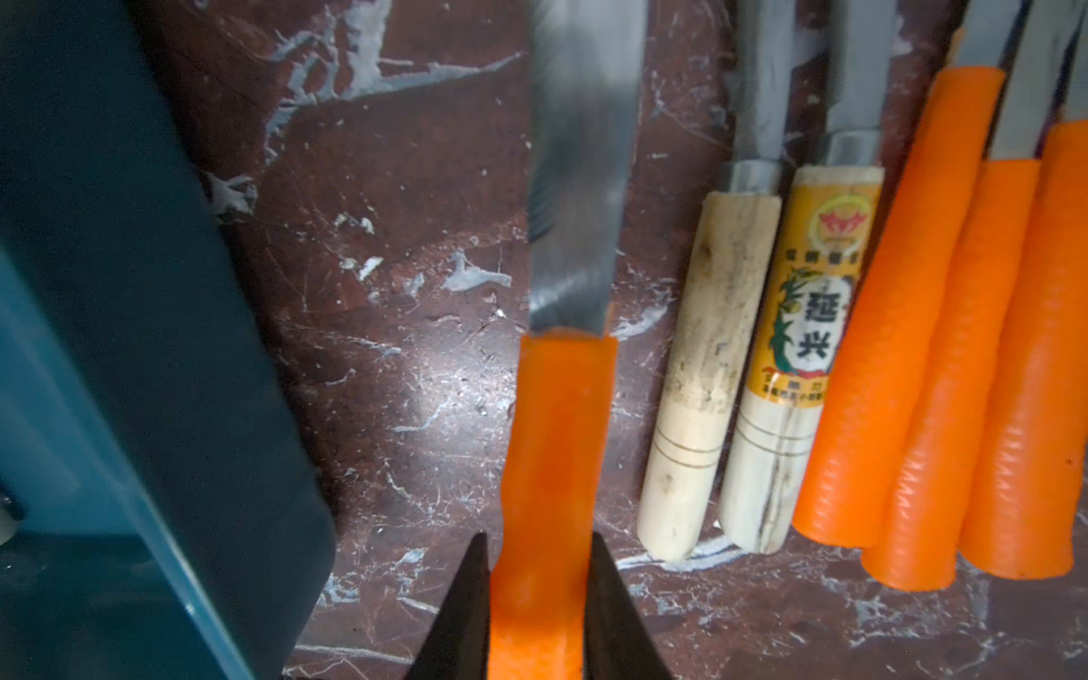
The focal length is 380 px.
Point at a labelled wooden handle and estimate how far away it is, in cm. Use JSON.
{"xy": [738, 222], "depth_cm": 10.9}
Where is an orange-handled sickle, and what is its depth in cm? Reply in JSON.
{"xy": [874, 390], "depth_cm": 12.3}
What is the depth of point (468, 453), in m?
0.169
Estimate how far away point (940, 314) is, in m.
0.119
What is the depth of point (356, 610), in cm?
21.3
